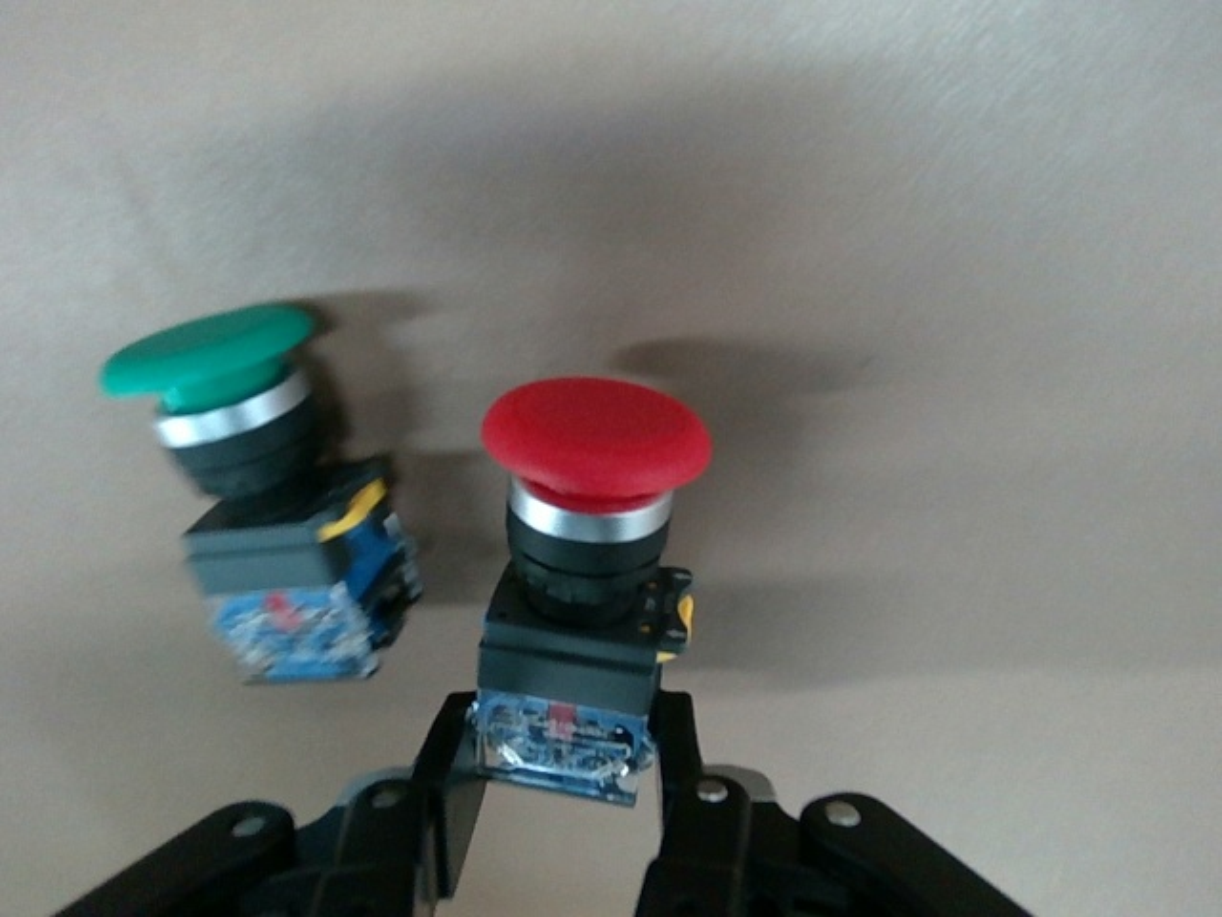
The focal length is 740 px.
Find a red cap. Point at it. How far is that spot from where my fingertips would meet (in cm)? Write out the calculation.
Where the fingertips would meet: at (566, 730), depth ≈ 16.4 cm
Red cap: at (592, 444), depth ≈ 12.3 cm
Ahead = object depth − fingertip depth = 12.3 − 16.4 = -4.1 cm
Right of the fingertips ≈ 0.7 cm
Down from the fingertips ≈ -6.3 cm
Straight-line distance = √(ahead² + right² + down²) = √((-4.1)² + 0.7² + (-6.3)²) = 7.5 cm
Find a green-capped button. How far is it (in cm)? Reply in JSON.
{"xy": [214, 362], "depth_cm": 13.9}
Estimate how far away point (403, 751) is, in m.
0.217
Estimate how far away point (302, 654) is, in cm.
16.4
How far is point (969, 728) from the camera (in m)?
0.180
